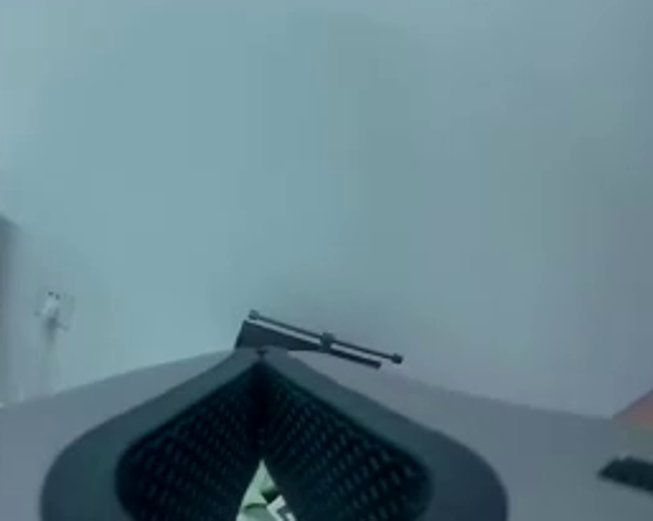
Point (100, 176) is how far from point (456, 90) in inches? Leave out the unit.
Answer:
25.7
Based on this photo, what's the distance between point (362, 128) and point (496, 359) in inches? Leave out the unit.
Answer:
20.3
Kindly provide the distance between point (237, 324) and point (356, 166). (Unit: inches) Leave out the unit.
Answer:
13.9
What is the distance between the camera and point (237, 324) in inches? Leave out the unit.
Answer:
27.4
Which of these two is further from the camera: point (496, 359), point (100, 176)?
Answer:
point (496, 359)
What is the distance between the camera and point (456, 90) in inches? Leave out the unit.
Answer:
24.1
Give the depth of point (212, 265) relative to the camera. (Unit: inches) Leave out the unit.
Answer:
26.0
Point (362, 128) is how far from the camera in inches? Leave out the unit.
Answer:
24.3
